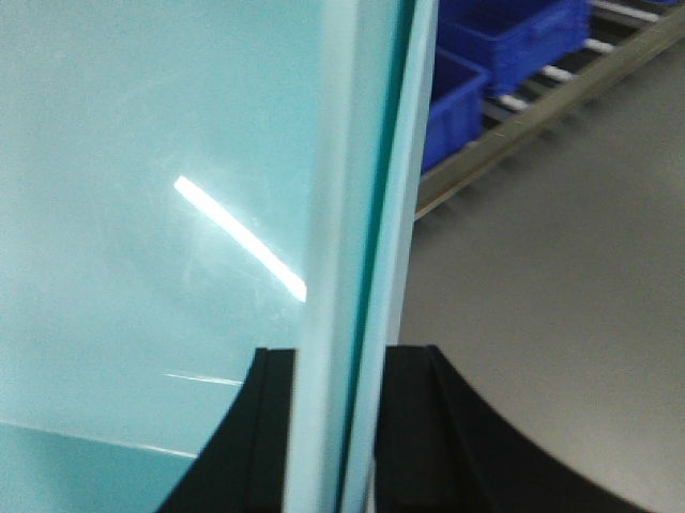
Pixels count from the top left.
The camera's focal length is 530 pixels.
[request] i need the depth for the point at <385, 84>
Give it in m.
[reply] It's roughly 0.100m from the lens.
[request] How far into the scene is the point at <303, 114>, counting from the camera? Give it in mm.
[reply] 208mm from the camera.
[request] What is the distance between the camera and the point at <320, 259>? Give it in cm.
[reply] Around 8.7cm.
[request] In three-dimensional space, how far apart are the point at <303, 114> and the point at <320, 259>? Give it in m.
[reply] My estimate is 0.132m.
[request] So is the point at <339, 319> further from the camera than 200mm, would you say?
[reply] No
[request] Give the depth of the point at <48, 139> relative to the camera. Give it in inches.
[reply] About 8.2in from the camera.
